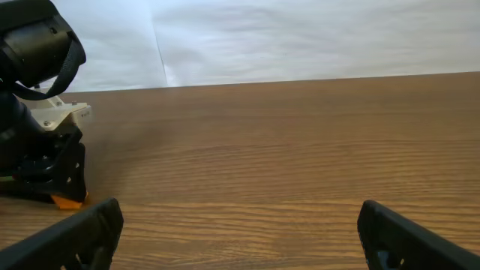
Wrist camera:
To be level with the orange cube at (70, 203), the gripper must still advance 0.16 metres.
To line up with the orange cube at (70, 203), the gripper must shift left.
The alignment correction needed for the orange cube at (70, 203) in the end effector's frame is 0.22 metres to the left and 0.15 metres down.
